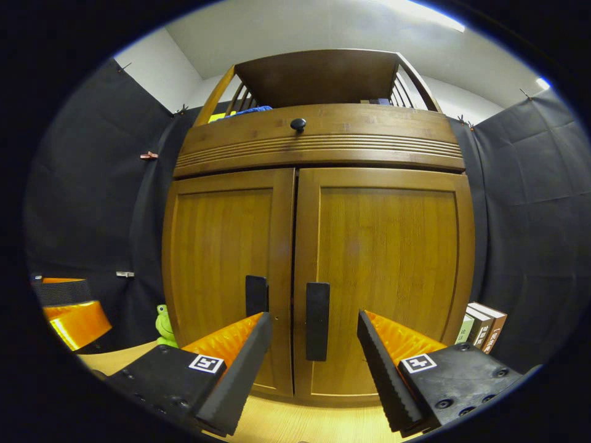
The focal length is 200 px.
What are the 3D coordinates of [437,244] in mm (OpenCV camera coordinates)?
(201, 37, 225)

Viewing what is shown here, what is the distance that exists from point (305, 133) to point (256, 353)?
34.0 cm

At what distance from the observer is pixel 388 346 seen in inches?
3.20

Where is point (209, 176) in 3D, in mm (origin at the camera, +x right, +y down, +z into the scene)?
(-161, -94, 330)

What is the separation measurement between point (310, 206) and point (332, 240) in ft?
0.207

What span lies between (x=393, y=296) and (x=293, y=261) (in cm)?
15.6

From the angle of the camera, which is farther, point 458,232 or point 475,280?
point 475,280

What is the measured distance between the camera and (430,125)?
0.837 feet

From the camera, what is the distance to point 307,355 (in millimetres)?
220

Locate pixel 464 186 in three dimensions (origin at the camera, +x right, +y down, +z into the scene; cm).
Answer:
(26.2, -6.5, 22.0)

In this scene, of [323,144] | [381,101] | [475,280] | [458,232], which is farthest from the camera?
[475,280]

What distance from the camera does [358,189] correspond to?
0.265 m

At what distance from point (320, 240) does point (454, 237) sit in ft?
0.668

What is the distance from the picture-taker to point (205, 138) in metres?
0.358

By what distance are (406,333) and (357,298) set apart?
16.2 cm

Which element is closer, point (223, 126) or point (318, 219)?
point (318, 219)

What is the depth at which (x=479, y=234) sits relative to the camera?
67.8 centimetres

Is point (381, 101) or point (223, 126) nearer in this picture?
point (223, 126)

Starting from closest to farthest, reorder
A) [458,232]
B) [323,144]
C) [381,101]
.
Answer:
[458,232] < [323,144] < [381,101]

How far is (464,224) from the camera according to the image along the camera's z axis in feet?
0.702

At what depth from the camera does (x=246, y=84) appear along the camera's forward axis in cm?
59.2

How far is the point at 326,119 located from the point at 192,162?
0.276 meters

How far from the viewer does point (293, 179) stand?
0.292m
